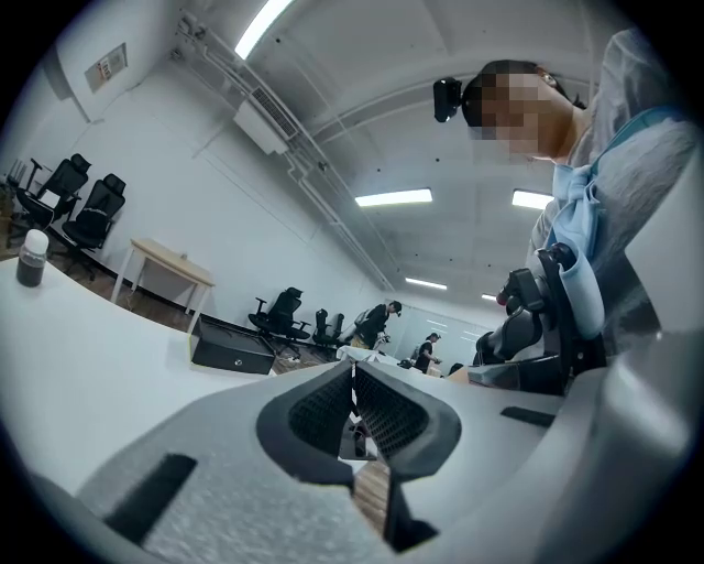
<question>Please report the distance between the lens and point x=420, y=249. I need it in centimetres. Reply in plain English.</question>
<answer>From the viewpoint of this photo, point x=420, y=249 is 463.9 cm away.</answer>
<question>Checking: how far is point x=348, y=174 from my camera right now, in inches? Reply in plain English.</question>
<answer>The estimated depth of point x=348, y=174 from the camera is 123.0 in.</answer>
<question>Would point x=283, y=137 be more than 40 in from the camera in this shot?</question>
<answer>yep</answer>
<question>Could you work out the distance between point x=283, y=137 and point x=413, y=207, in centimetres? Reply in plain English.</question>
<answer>Point x=283, y=137 and point x=413, y=207 are 277.5 cm apart.</answer>
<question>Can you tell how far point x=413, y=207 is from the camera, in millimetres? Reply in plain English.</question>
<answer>Along the camera's viewing axis, point x=413, y=207 is 3300 mm out.</answer>
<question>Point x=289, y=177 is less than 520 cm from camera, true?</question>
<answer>yep</answer>
